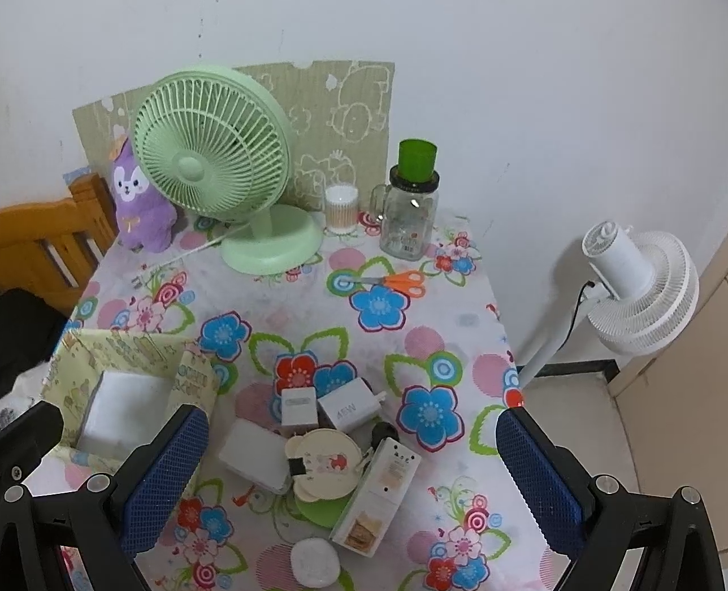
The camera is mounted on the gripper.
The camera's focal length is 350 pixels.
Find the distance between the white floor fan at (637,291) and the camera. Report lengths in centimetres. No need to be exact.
53cm

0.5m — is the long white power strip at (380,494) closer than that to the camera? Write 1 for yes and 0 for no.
1

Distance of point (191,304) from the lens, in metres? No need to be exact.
0.48m

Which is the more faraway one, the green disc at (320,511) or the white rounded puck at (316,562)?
The green disc

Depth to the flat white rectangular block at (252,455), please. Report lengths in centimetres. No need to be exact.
31cm

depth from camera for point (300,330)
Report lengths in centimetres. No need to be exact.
46cm

